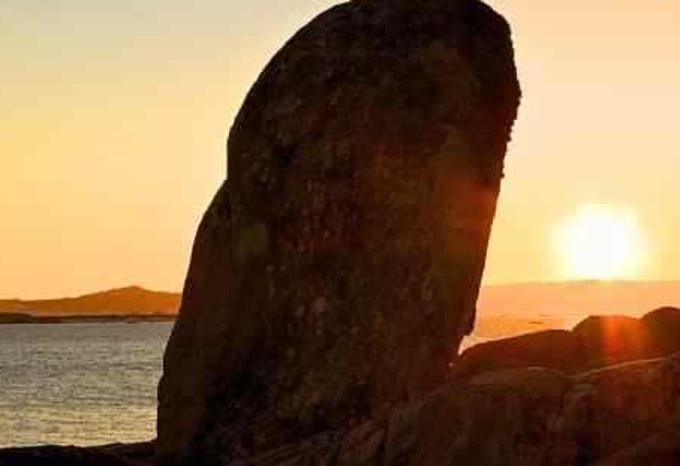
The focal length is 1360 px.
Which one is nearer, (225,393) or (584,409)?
(584,409)

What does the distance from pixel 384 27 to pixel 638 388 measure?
10.1 metres

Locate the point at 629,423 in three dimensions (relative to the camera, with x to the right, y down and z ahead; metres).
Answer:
(2.82, 1.85, 13.12)

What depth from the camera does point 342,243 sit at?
2063cm

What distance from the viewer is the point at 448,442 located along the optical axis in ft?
45.6

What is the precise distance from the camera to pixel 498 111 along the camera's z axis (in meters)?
22.4

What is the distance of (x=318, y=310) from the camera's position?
20358 mm

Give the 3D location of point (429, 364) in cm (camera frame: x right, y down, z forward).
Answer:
(136, 201, 2065)

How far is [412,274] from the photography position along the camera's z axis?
2055 centimetres

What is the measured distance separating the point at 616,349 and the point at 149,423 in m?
43.3

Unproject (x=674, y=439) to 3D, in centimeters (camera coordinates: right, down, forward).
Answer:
(310, 191, 1246)

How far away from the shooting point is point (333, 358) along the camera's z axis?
65.8 ft

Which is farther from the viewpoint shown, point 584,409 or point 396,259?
point 396,259

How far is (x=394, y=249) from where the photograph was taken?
20.6m

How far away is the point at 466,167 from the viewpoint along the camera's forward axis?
839 inches

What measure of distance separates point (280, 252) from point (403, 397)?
9.62 ft

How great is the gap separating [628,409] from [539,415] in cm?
93

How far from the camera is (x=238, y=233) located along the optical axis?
21402 millimetres

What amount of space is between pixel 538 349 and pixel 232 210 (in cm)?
645

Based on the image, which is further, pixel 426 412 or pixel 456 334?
pixel 456 334

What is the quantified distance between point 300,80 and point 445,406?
881 cm
